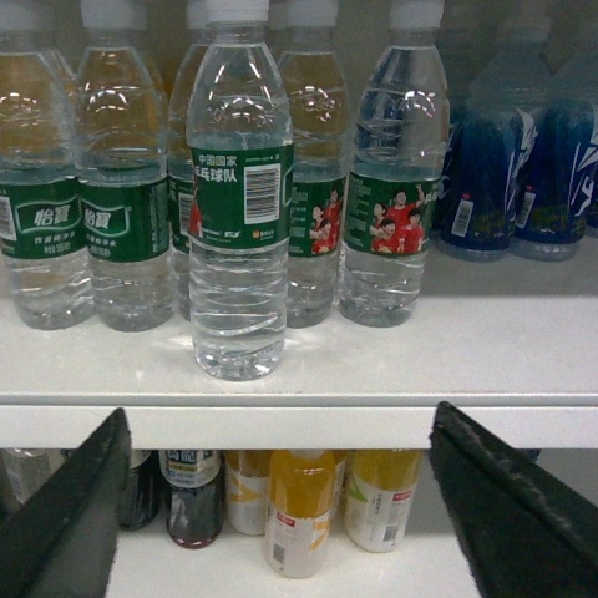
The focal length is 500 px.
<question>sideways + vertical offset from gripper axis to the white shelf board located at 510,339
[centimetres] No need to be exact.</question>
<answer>Right: 20 centimetres, then down: 14 centimetres.</answer>
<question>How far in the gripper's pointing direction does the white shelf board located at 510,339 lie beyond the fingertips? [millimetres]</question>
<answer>244 millimetres.</answer>
